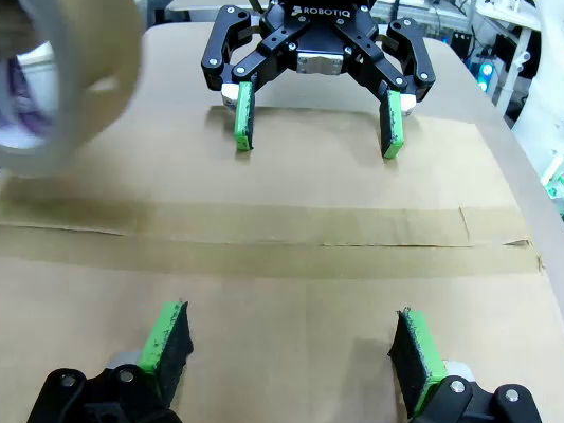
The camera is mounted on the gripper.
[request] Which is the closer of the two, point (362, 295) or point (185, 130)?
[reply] Point (362, 295)
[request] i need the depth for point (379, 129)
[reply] 25.9 cm
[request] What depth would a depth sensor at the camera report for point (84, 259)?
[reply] 16.7 cm
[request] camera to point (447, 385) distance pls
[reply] 9.3 cm
